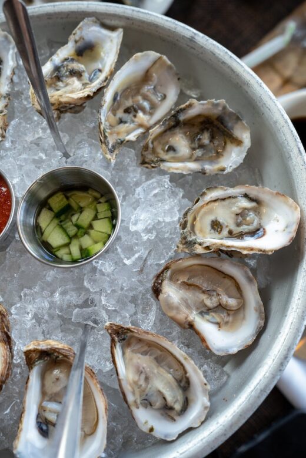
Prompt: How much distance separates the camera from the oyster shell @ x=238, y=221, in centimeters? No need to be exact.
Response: about 42 cm

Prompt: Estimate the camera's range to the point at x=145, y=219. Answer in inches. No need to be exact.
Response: about 17 in

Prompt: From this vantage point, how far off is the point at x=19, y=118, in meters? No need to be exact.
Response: about 0.46 m

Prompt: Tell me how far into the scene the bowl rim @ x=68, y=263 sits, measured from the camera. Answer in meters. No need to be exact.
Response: about 0.42 m

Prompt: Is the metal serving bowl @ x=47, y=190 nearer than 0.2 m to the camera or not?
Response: no

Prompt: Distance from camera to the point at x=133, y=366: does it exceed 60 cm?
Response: no

